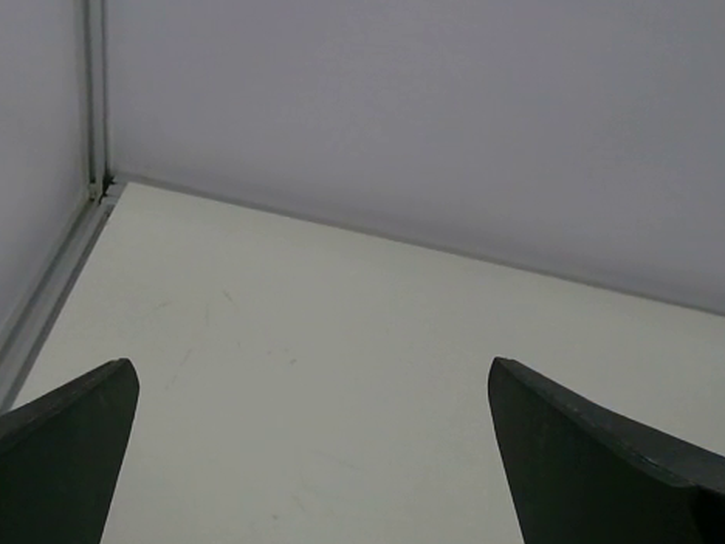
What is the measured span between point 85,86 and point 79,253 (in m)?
0.21

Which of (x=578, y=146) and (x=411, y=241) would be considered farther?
(x=411, y=241)

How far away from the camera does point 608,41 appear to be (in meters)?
0.72

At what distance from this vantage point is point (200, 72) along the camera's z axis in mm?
761

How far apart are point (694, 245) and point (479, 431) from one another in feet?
1.54

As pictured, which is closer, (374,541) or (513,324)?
(374,541)

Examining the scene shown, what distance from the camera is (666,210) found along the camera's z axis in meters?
0.87

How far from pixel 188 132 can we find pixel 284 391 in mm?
393

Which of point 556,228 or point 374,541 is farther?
point 556,228

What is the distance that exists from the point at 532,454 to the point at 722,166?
0.83m

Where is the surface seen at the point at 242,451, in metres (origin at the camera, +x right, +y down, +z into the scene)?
(-0.117, 0.174, 0.575)

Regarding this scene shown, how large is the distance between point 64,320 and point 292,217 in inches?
14.15

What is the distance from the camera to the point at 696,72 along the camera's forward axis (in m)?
0.74

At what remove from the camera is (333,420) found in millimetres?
629

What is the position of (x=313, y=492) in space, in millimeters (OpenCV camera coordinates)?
(-46, 208, 564)

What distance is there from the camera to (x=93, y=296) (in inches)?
26.27

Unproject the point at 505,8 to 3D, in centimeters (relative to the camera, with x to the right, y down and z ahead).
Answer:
(15.8, -29.1, 69.9)

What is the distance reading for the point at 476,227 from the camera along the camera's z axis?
0.89m

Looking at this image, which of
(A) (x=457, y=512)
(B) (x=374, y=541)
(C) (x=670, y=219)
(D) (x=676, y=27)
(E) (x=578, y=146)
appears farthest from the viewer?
(C) (x=670, y=219)

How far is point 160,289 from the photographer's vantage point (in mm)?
701

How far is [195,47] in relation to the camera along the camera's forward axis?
29.13 inches

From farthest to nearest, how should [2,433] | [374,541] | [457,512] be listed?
[457,512] > [374,541] > [2,433]

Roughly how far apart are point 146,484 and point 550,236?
2.118 feet
